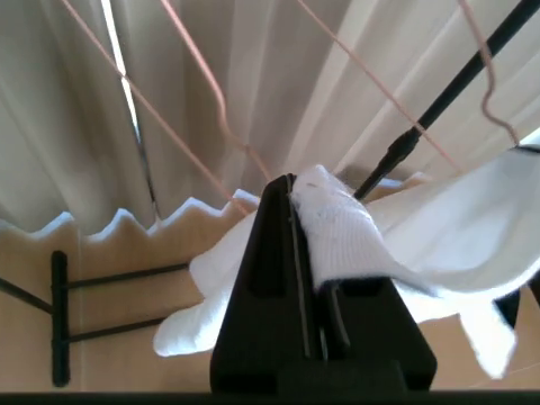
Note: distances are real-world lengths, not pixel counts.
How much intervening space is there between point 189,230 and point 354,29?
86.3 centimetres

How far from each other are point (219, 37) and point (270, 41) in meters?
0.099

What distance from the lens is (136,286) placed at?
46.29 inches

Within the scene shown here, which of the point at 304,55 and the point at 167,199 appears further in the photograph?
the point at 167,199

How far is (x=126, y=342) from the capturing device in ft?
3.596

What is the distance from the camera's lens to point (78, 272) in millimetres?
1157

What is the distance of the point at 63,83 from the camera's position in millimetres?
686

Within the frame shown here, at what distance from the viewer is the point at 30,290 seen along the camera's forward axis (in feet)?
3.629

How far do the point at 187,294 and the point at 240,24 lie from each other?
86.5 centimetres

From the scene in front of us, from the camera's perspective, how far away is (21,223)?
1.125 metres

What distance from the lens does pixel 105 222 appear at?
1218 mm

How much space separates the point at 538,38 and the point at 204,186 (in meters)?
0.968

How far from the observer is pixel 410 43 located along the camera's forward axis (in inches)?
29.62

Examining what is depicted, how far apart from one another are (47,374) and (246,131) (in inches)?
34.58

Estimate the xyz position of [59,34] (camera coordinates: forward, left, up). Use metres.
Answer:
(0.587, 0.343, 0.273)

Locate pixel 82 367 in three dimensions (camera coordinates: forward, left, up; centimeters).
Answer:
(104.4, 54.2, -47.7)

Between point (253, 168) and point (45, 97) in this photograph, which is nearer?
point (45, 97)

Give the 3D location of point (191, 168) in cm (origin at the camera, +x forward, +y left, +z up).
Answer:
(103.1, 22.2, 9.8)

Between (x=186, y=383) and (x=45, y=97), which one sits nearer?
(x=45, y=97)

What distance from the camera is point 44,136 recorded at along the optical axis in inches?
31.64

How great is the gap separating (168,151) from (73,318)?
62.2 cm
